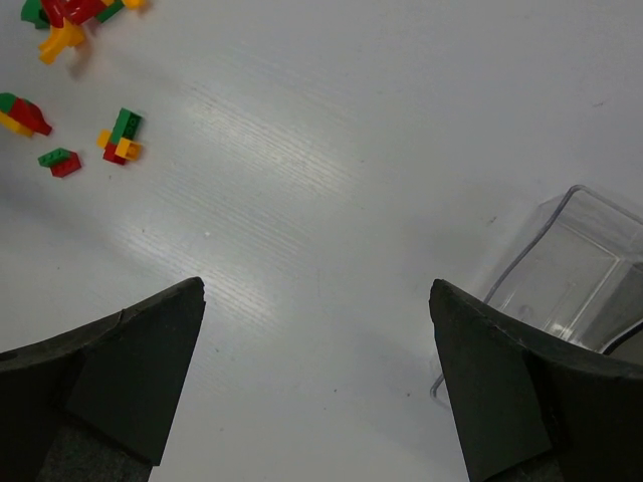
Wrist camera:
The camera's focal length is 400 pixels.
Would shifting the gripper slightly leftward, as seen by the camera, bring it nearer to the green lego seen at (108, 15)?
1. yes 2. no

1

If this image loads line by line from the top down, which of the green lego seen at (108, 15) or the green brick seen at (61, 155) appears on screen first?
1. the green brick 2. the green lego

2

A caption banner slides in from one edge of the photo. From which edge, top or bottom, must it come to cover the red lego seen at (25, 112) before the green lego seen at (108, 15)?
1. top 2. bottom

2

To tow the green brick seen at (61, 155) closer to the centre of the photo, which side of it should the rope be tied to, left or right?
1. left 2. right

2

